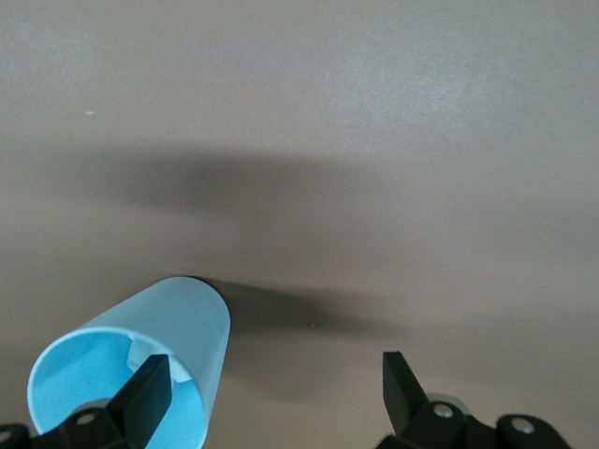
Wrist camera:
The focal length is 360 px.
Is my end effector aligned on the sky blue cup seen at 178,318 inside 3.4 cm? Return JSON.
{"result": false}
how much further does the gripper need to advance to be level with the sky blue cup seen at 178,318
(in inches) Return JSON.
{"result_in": 0.7}
